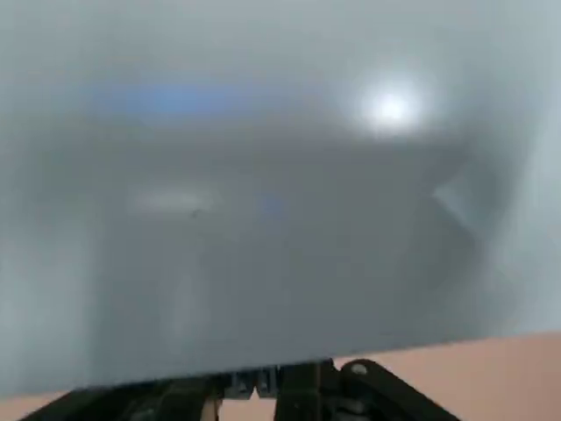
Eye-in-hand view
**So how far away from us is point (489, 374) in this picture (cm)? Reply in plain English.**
40.1 centimetres or so.

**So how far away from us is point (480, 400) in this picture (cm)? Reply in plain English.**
40.6 centimetres or so.

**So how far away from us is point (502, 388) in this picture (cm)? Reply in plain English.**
40.2 centimetres or so.

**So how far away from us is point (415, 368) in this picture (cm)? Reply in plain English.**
40.5 centimetres or so.

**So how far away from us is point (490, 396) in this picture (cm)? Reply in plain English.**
40.4 centimetres or so.

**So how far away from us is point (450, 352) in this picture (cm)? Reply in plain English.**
40.0 centimetres or so.

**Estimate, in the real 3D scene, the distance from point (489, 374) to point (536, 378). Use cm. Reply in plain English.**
Close to 5.4 centimetres.

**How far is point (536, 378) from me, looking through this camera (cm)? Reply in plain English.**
39.8 centimetres from the camera.

